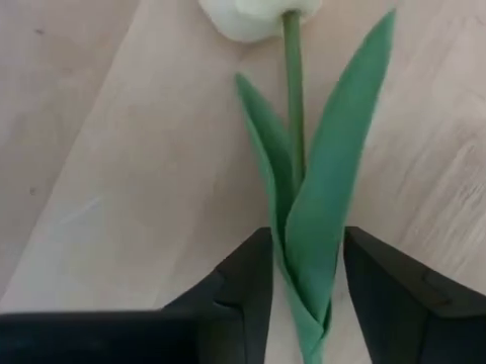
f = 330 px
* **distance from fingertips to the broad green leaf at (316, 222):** 1.9 cm
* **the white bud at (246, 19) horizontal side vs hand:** left
